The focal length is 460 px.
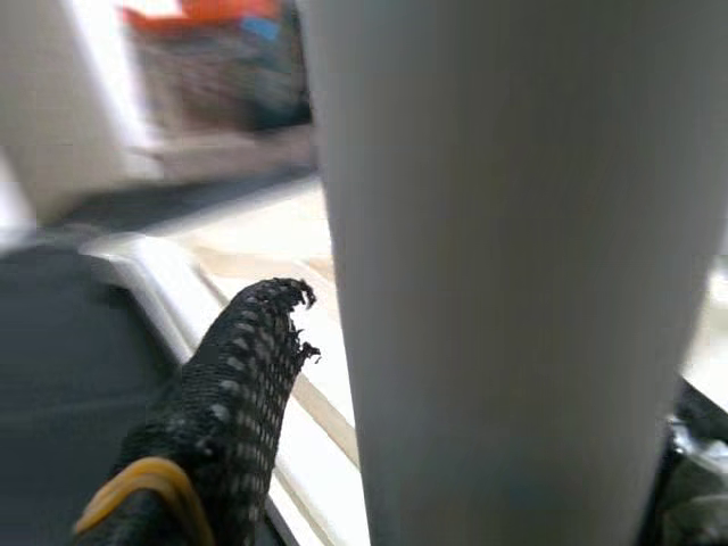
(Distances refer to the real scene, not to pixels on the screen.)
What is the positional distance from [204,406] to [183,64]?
0.967m

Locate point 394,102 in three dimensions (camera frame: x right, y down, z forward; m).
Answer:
(0.003, -0.019, 0.053)

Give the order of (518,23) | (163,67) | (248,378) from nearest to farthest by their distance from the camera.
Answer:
1. (518,23)
2. (248,378)
3. (163,67)

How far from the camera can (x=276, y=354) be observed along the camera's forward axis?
0.253 ft

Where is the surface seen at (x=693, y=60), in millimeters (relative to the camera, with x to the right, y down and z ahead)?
(32, -21, 46)

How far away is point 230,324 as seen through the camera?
7.6cm

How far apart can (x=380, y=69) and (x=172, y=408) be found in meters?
0.049

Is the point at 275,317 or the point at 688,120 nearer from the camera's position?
the point at 688,120

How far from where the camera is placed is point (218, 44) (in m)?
0.868

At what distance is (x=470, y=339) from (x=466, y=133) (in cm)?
2.6

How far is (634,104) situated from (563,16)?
1.1 centimetres

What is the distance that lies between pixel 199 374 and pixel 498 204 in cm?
4.6

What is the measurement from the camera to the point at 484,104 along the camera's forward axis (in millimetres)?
49

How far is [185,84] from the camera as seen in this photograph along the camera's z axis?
89.1 centimetres

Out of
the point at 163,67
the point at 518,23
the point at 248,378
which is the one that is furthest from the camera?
the point at 163,67

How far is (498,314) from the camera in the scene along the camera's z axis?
0.190 feet

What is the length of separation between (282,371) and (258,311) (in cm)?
1.1

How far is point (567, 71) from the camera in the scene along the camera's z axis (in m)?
0.046

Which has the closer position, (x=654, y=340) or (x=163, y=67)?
(x=654, y=340)

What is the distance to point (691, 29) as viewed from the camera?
44 millimetres

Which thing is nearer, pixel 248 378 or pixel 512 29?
pixel 512 29

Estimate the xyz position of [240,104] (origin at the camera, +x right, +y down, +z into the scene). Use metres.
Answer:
(-0.246, -0.330, 0.919)

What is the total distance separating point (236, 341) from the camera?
0.233 feet
